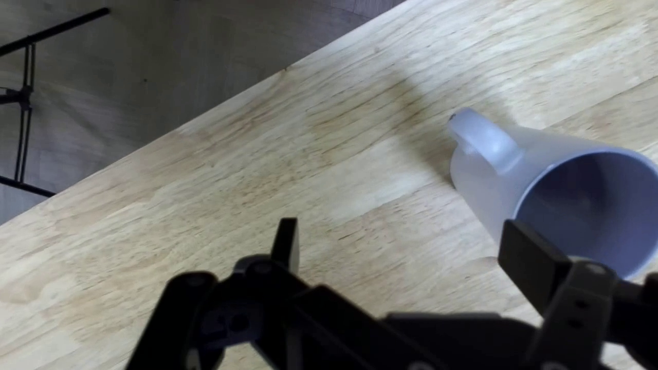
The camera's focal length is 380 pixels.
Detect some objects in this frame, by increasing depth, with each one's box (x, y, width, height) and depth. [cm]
- white mug: [449, 108, 209, 171], 24.3 cm
- black metal stand: [0, 8, 110, 189], 92.5 cm

